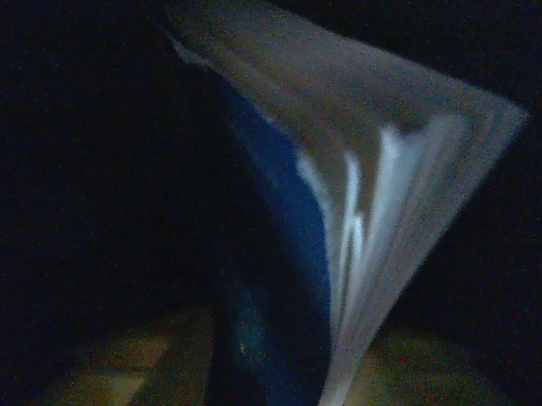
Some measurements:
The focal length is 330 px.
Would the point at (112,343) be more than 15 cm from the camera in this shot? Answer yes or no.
No

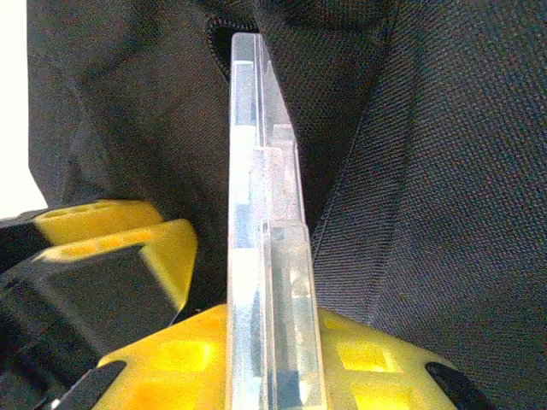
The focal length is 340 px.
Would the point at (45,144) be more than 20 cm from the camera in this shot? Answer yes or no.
Yes

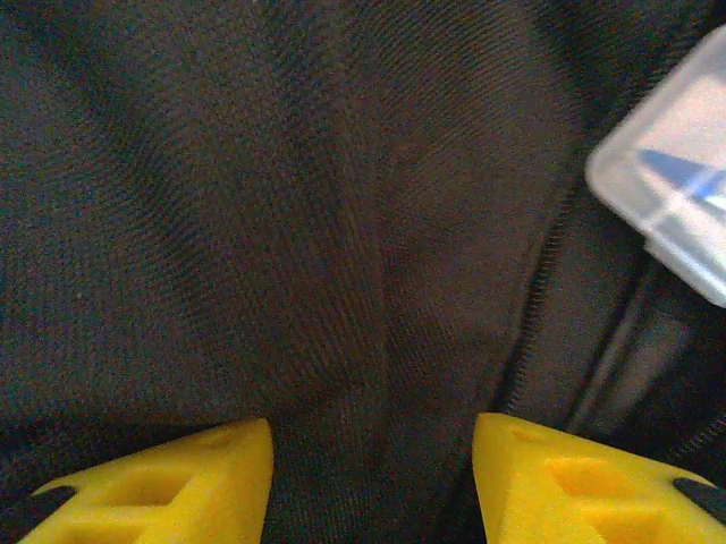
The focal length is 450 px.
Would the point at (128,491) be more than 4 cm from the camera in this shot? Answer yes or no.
Yes

